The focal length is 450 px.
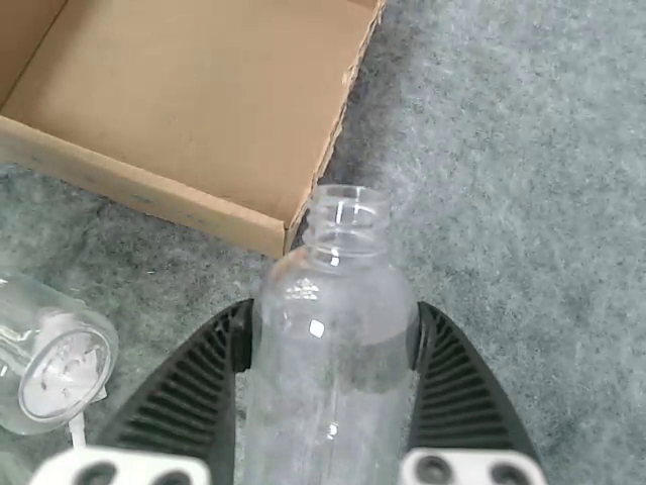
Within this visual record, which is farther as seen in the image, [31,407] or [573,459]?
[573,459]

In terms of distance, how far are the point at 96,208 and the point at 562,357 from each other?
223mm

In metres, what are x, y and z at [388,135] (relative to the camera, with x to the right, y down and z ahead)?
(0.028, -0.054, 0.229)

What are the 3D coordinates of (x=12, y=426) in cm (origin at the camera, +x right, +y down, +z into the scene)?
(-9.6, 5.5, 13.6)

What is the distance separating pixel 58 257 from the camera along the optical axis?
0.657 ft

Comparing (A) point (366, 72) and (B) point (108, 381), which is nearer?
(B) point (108, 381)

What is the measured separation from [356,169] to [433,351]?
128 mm

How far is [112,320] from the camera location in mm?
194

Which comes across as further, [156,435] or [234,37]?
[234,37]

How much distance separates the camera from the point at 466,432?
86 millimetres

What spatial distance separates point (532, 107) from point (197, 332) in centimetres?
21.0

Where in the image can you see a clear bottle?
(333, 373)

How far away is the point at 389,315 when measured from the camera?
0.387 ft

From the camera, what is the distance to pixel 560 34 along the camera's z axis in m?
0.25

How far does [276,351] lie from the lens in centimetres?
11.6

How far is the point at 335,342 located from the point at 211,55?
18.1cm

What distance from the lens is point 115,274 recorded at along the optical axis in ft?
0.66

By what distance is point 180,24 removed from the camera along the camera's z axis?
0.24 meters
